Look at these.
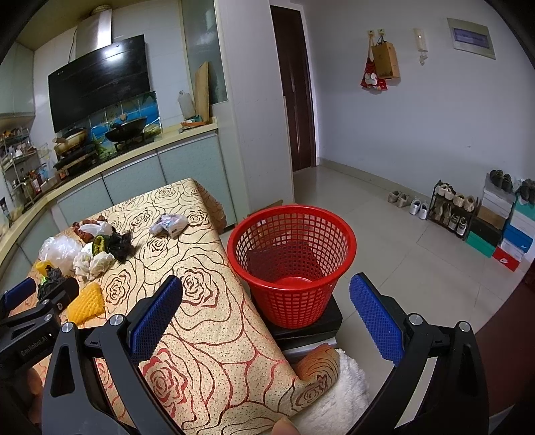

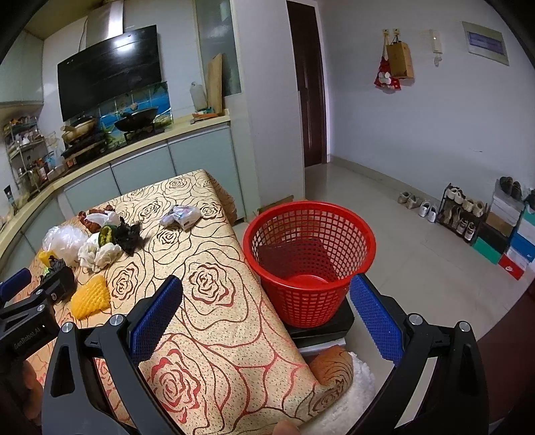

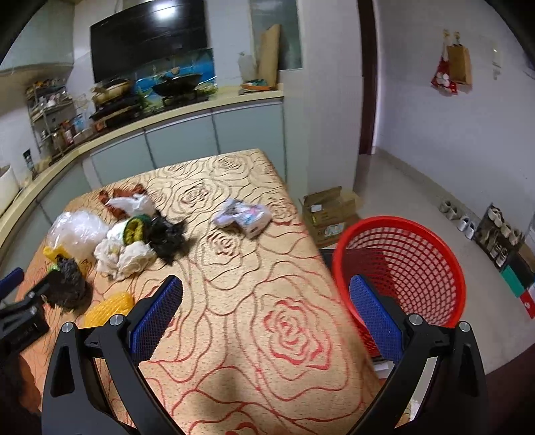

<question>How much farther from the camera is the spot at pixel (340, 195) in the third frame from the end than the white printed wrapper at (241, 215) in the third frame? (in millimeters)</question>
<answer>1516 mm</answer>
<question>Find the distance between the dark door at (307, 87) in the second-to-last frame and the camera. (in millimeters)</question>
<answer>roughly 1851 mm</answer>
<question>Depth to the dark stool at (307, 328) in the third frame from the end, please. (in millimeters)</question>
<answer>roughly 372 mm</answer>
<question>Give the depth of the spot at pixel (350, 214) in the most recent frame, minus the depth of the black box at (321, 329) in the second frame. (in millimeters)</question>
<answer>671 mm</answer>
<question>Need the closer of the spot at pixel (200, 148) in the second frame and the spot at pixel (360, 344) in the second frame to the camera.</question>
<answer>the spot at pixel (360, 344) in the second frame</answer>
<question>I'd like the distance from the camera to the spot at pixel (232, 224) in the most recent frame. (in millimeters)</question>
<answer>roughly 293 mm</answer>
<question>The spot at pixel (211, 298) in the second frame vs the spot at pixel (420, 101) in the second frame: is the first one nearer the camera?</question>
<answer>yep</answer>
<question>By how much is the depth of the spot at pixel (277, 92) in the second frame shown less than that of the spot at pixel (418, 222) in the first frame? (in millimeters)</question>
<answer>383 mm</answer>
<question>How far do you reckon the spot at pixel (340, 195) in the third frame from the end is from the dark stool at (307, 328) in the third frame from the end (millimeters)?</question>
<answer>roughly 1581 mm</answer>
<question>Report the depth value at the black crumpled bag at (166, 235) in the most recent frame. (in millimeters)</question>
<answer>roughly 240 mm</answer>
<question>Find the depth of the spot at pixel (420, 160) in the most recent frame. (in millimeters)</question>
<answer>roughly 1541 mm</answer>
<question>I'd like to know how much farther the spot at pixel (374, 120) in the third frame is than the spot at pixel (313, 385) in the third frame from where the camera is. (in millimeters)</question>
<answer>roughly 1747 mm</answer>
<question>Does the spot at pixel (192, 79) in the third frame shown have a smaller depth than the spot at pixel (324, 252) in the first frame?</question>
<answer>nope</answer>
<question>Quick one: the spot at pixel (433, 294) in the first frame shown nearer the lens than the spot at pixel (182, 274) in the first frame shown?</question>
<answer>nope</answer>
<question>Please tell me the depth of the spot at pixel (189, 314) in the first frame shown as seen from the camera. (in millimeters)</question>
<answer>roughly 219 mm</answer>
